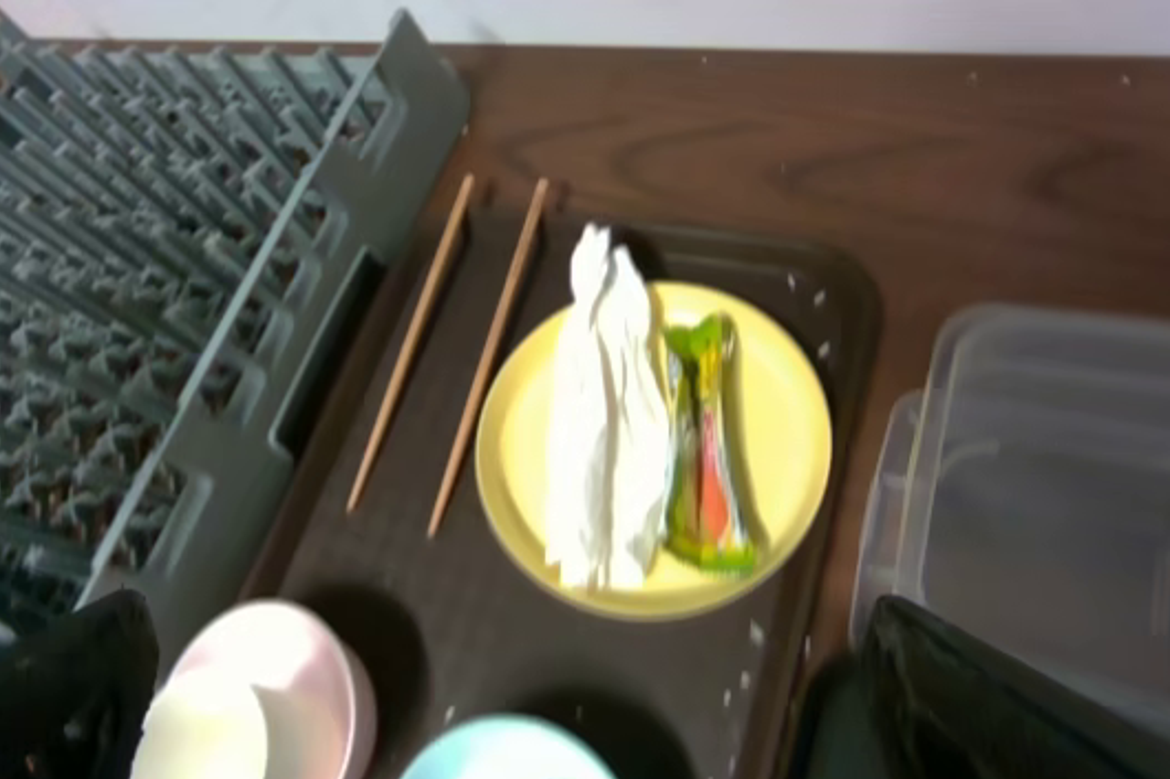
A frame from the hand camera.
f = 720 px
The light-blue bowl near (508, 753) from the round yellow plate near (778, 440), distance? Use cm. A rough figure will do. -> About 20 centimetres, straight-line.
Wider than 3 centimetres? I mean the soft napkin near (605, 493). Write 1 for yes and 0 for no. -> 1
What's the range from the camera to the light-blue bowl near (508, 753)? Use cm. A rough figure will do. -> Estimated at 33 centimetres.
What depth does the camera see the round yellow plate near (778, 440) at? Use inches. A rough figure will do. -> 14 inches from the camera.
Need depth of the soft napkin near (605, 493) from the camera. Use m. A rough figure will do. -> Close to 0.37 metres.
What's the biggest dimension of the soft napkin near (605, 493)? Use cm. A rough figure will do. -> Around 19 centimetres, longest side.
